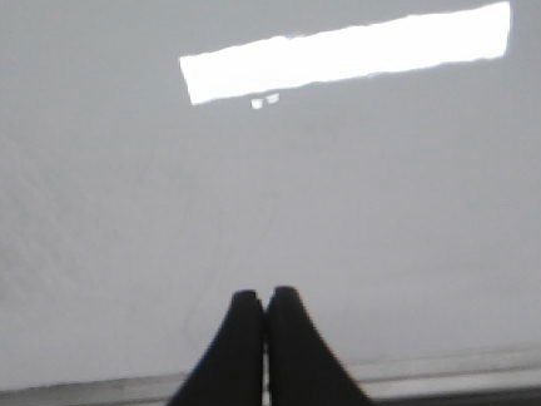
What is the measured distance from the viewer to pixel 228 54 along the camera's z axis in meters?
0.333

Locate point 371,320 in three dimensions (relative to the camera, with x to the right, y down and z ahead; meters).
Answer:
(0.047, 0.054, 0.290)

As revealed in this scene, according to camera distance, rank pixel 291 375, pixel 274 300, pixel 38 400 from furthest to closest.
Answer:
pixel 38 400 > pixel 274 300 > pixel 291 375

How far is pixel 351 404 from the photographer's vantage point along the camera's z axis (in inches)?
3.01

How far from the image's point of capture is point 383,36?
323 millimetres

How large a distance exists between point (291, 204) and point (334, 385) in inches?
9.01

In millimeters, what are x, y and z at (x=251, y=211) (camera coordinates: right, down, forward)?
(-10, 4, 311)

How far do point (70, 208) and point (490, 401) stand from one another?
224mm

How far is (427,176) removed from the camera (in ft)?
0.990

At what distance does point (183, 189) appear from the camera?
318mm

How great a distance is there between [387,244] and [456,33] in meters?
0.118

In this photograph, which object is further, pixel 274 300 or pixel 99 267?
pixel 99 267

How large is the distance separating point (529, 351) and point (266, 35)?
203 millimetres

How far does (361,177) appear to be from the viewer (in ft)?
1.006

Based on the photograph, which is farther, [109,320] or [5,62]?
[5,62]

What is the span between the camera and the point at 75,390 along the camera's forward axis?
299 millimetres

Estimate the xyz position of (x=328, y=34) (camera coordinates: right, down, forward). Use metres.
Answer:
(0.032, -0.091, 0.328)

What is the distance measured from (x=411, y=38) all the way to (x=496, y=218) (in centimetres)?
10.3

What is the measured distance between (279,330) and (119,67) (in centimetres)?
27.7

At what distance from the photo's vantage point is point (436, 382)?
10.85 inches

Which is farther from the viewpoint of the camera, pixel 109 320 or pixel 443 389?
pixel 109 320

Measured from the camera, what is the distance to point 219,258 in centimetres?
30.7

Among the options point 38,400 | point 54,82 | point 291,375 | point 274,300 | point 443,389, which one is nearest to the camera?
point 291,375
